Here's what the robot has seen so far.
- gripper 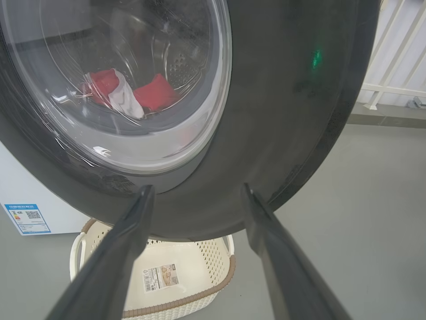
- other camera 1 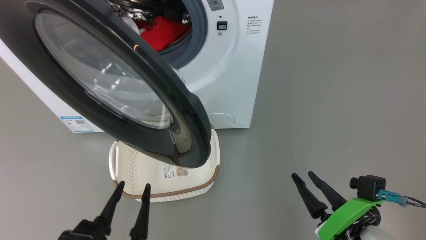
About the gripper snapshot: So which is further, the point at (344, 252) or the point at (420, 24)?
point at (420, 24)
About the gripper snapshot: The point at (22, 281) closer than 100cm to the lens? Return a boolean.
true
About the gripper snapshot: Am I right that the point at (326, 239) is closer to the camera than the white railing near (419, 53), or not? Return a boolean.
true
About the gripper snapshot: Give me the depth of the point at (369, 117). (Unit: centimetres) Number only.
132.4
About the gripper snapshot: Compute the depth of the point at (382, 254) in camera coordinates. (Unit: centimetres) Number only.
64.2
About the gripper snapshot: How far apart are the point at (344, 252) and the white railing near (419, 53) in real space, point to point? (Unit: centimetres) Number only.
135.8
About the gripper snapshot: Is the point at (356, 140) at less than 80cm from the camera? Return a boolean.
false
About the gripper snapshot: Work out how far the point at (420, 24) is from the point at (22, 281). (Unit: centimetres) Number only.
191.0
